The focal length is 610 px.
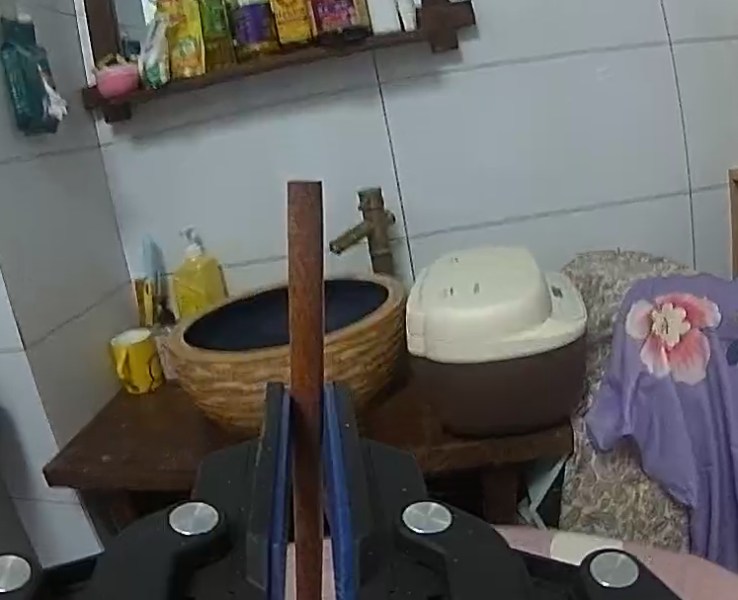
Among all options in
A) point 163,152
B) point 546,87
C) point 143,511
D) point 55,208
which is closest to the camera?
point 143,511

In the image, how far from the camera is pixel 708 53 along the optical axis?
1017 millimetres

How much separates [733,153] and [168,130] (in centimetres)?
117.0

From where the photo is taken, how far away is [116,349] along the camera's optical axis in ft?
3.599

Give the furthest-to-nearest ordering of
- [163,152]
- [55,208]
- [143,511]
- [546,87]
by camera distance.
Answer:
[163,152] → [546,87] → [55,208] → [143,511]

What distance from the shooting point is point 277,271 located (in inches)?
47.67

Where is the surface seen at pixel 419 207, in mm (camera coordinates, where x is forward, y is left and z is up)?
(1156, -98, 177)

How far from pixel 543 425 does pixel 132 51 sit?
103.9 cm

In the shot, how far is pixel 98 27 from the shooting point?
1060 millimetres

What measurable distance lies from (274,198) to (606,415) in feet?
2.433

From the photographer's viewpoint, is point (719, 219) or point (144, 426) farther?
point (719, 219)

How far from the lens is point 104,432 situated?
0.959 m

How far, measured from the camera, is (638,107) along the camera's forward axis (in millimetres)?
1065

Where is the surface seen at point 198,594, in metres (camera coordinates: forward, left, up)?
(0.069, 0.021, -0.038)

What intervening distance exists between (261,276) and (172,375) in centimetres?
26.8

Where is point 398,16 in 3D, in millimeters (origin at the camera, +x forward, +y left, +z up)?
(980, -60, 492)

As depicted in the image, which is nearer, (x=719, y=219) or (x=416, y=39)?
(x=416, y=39)

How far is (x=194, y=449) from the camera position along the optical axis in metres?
0.870

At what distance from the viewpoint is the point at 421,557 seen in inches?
3.03

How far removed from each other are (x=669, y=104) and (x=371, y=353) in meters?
0.777

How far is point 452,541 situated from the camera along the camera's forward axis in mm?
77

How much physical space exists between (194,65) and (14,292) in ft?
1.681

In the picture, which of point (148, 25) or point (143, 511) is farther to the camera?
point (148, 25)
